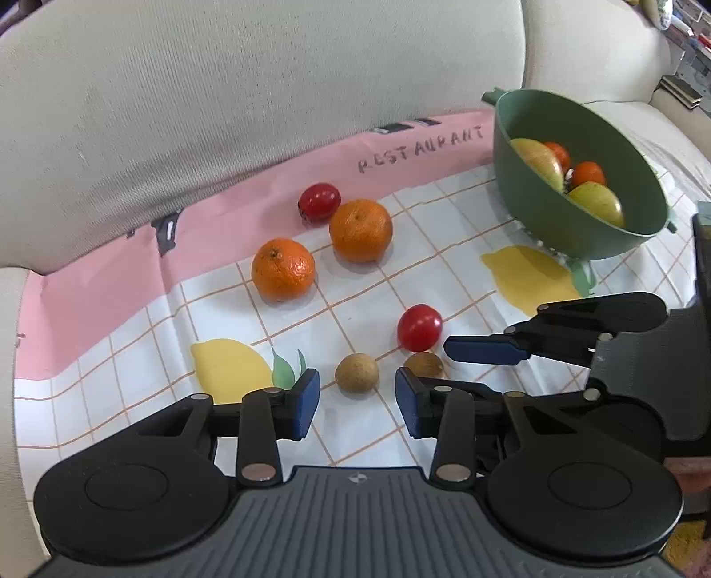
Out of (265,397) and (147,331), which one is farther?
(147,331)

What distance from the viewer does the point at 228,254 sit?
0.253 m

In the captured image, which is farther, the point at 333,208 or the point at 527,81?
the point at 527,81

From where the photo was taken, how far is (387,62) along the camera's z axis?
0.304 m

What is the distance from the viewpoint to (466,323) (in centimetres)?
23.5

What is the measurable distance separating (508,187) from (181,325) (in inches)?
11.23

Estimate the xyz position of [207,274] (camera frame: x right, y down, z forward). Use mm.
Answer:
(-120, -18, 242)

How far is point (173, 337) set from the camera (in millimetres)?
219

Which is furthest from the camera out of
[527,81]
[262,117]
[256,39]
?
[527,81]

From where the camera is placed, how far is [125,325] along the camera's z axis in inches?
8.91

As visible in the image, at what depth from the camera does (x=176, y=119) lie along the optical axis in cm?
24.9

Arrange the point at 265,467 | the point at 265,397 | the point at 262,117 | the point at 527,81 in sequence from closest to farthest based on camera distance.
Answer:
the point at 265,467 < the point at 265,397 < the point at 262,117 < the point at 527,81

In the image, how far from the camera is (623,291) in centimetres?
25.5

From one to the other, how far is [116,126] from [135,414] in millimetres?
258

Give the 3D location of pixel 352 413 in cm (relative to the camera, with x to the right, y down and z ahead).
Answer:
(-0.4, 7.7, 20.8)

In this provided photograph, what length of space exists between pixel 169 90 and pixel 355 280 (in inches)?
9.90

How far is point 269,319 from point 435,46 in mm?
364

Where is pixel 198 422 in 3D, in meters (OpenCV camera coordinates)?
(-0.044, 0.034, 0.079)

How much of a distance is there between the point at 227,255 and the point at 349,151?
0.163m

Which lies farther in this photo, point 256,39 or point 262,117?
point 262,117

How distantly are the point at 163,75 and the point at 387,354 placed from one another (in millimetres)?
315

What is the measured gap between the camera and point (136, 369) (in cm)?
21.2

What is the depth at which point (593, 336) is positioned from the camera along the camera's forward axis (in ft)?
0.453
